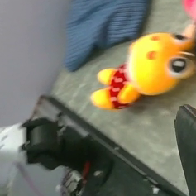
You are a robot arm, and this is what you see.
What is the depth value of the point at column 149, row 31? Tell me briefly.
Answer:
Depth: 66.7 centimetres.
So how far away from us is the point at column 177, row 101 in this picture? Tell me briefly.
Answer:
I'd say 56.2 centimetres.
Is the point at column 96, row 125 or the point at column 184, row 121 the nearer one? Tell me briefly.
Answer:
The point at column 184, row 121 sits closer.
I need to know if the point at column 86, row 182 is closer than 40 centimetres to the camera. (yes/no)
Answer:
No
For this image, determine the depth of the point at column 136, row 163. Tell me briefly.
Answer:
It's roughly 59.8 centimetres from the lens.
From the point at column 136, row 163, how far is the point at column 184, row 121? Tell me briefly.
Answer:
Just about 47.6 centimetres.
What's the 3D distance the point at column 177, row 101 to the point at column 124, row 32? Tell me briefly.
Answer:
Just about 20.3 centimetres.
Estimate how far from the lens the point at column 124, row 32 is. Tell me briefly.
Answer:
Somewhere near 68.1 centimetres.
